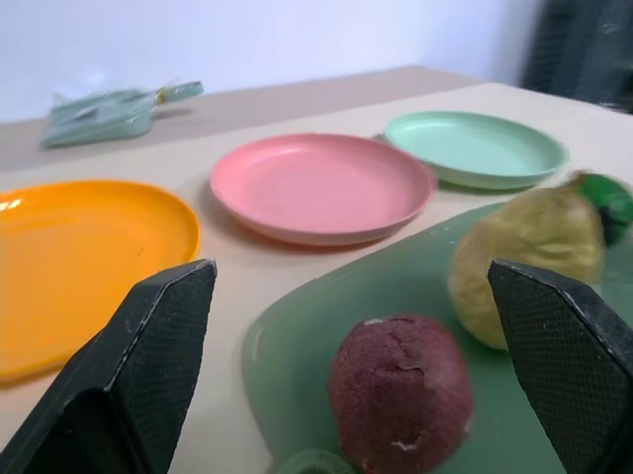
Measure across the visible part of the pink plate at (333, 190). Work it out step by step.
Real size ≈ 18.0 cm
Edge pixels: (209, 184), (431, 196)
Apparent size = √((431 - 209)² + (196 - 184)²) = 222 px
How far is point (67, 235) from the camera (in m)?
0.287
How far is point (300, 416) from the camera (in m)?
0.172
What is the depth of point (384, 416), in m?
0.126
